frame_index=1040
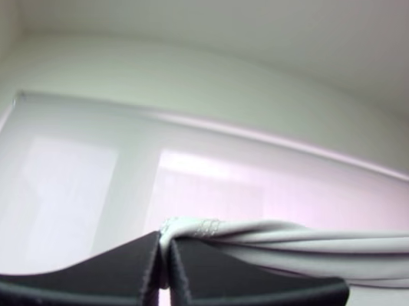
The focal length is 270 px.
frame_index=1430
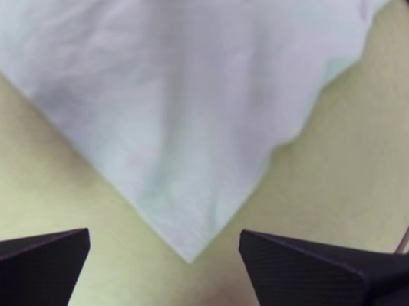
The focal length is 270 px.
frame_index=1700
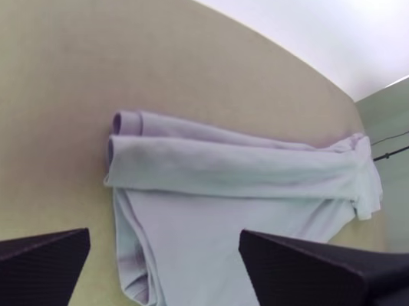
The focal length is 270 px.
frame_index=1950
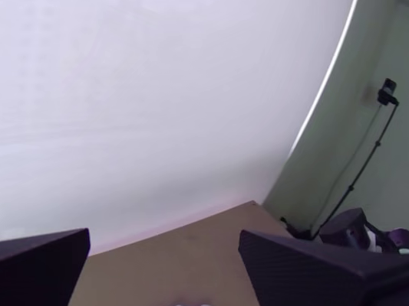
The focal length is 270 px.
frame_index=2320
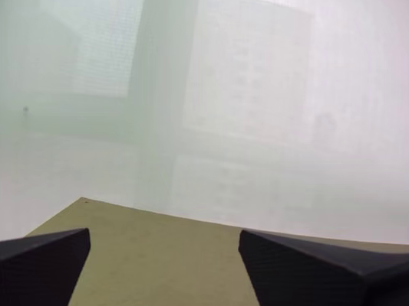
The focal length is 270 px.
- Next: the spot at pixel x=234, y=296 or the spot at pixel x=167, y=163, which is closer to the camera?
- The spot at pixel x=234, y=296
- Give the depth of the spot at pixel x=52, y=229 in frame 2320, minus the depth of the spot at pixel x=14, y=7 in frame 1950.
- 17.1 cm
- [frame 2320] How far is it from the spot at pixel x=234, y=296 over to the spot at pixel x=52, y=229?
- 30.6 cm
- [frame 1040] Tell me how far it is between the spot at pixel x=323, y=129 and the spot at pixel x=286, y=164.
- 24.5 cm
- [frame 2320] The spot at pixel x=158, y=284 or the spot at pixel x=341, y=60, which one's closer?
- The spot at pixel x=158, y=284
